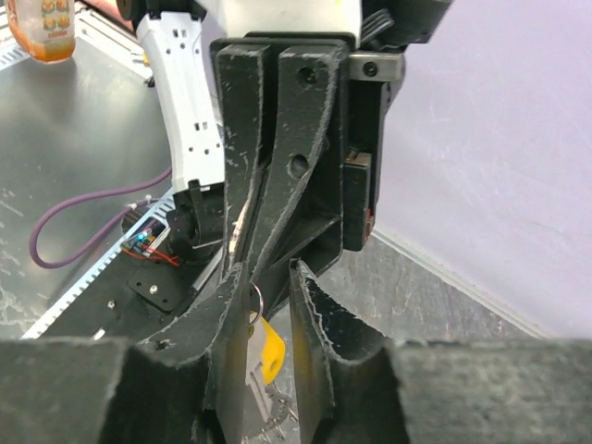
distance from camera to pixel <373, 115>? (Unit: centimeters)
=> 17.0 centimeters
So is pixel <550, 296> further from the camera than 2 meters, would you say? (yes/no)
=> No
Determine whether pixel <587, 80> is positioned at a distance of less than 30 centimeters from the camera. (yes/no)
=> No
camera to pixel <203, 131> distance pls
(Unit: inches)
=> 17.5 inches
